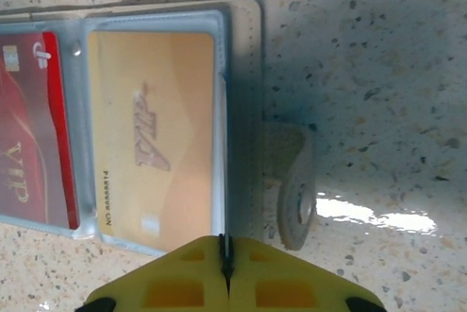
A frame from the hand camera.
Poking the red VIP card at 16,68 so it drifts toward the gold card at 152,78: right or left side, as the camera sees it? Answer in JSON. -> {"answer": "left"}
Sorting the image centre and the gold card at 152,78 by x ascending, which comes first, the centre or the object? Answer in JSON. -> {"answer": "the object"}
